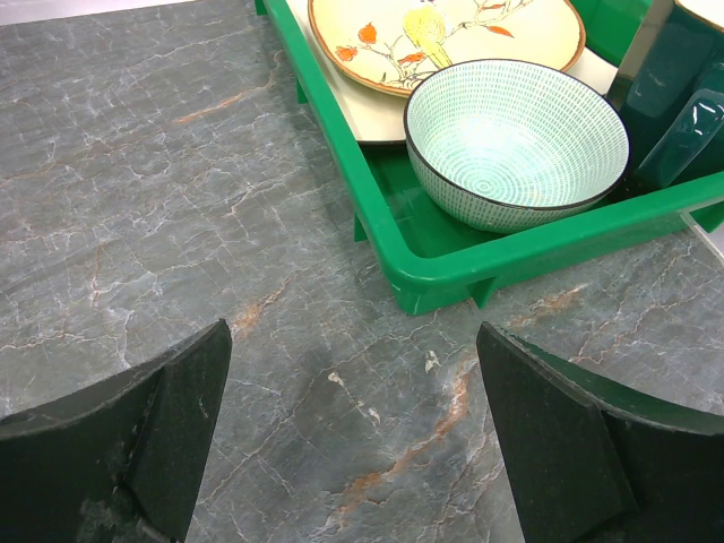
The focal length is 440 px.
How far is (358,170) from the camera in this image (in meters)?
0.20

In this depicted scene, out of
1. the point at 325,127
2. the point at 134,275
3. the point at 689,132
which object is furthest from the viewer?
the point at 134,275

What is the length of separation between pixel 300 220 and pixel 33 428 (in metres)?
0.20

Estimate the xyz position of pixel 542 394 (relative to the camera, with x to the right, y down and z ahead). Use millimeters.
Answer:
(42, 28, 101)

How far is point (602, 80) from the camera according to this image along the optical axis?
30.9 cm

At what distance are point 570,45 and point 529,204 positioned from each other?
142 millimetres

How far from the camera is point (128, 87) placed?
1.082ft

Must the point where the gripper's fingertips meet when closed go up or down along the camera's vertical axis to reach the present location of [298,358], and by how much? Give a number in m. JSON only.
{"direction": "down", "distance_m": 0.021}

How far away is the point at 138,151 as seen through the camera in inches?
11.57

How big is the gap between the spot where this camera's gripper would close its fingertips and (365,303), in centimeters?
8.7

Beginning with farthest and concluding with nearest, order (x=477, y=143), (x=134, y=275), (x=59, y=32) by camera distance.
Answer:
1. (x=59, y=32)
2. (x=477, y=143)
3. (x=134, y=275)

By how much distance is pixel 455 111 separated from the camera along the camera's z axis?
0.25 meters

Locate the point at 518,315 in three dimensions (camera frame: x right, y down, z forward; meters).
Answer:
(0.084, 0.023, 0.234)

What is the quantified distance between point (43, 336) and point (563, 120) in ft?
0.98

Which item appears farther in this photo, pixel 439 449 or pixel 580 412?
pixel 439 449

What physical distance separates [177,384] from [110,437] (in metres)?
0.03

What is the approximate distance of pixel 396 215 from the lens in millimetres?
266

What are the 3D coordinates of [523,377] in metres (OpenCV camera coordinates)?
(0.042, 0.027, 0.112)

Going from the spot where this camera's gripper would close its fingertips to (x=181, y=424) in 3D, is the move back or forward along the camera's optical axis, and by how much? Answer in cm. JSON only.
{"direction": "back", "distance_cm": 4.1}

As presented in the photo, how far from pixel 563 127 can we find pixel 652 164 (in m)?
0.06

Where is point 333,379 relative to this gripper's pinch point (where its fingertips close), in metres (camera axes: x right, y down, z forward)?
(-0.011, 0.031, 0.064)

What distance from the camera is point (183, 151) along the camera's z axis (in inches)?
11.58

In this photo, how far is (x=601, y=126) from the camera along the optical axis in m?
0.23

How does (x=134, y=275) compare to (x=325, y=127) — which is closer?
(x=325, y=127)

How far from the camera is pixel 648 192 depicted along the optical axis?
0.21m

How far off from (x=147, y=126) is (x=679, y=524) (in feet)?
1.12

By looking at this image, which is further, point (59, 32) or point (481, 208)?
point (59, 32)
